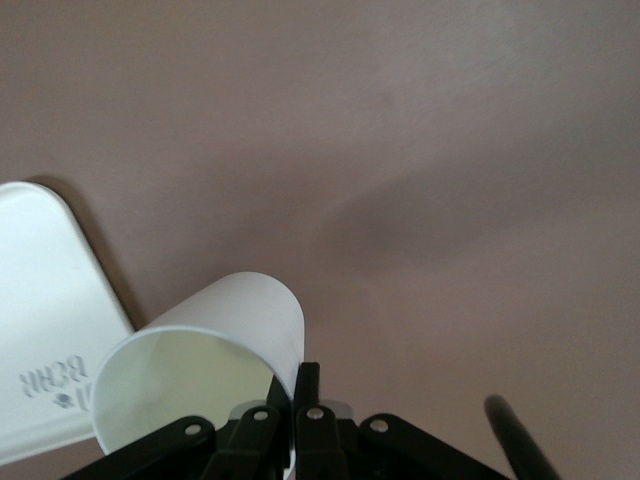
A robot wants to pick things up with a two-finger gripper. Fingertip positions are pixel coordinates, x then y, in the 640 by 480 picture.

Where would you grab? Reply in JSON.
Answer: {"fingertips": [[456, 414], [537, 400]]}

